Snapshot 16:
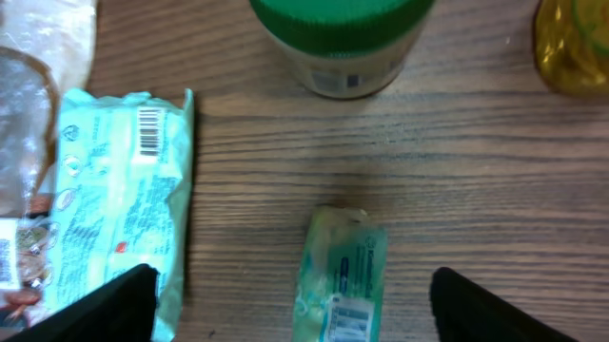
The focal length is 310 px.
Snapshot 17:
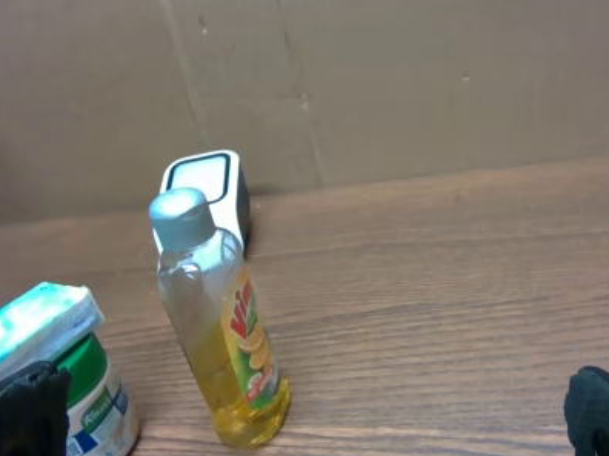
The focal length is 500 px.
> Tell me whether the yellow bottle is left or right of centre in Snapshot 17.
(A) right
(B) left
B
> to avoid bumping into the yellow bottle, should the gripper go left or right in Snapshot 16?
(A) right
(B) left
B
